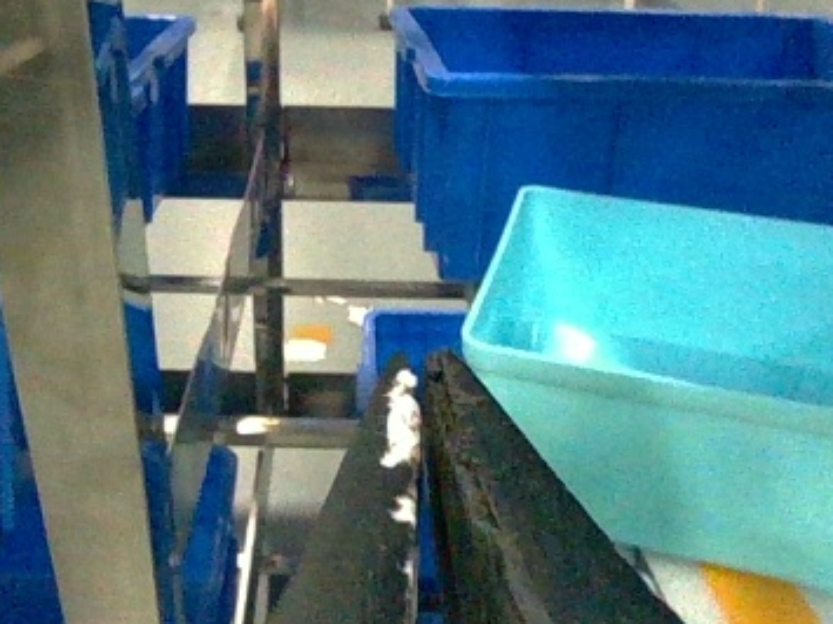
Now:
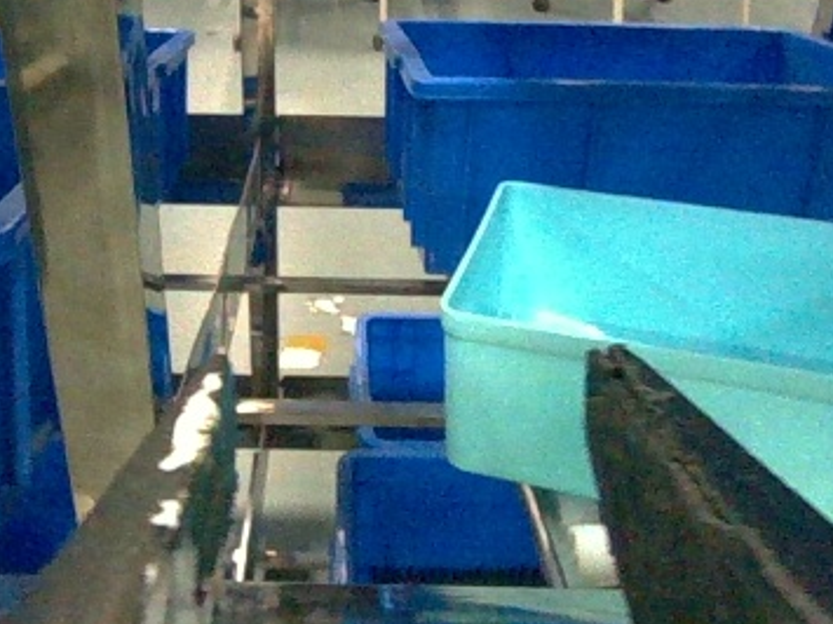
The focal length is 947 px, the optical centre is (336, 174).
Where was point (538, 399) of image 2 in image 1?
[568, 439]
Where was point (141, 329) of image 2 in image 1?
[128, 393]
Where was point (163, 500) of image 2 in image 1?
on the gripper
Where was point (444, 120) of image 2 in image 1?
[460, 118]
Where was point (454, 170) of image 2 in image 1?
[470, 172]
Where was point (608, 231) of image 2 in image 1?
[637, 241]
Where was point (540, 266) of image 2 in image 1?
[563, 277]
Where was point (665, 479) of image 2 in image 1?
on the gripper
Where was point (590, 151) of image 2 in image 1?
[615, 152]
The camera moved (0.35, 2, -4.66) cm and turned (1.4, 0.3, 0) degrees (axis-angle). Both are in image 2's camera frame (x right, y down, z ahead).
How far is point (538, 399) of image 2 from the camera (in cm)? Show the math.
Same point in image 1: (568, 439)
Lens distortion: small
Without the rotation = (568, 439) rotated by (-1.4, -0.3, 0) degrees = (564, 464)
Parallax in y = 464 - 399 = 65 px
Pixels from centre = 464 - 174 = 290 px
Depth = (focal length × move down - pixels from centre × move ahead) / parallax = (947 × 2 - 290 × (-4.66)) / 65 = (1894 - (-1351.4)) / 65 = 3245.4 / 65 = 49.9 cm
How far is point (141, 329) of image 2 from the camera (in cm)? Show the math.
Same point in image 1: (128, 393)
Lens distortion: small
Without the rotation = (128, 393) rotated by (-1.4, -0.3, 0) degrees = (122, 418)
Parallax in y = 418 - 329 = 89 px
Pixels from centre = 418 - 174 = 244 px
Depth = (focal length × move down - pixels from centre × move ahead) / parallax = (947 × 2 - 244 × (-4.66)) / 89 = (1894 - (-1137.04)) / 89 = 3031.04 / 89 = 34.1 cm
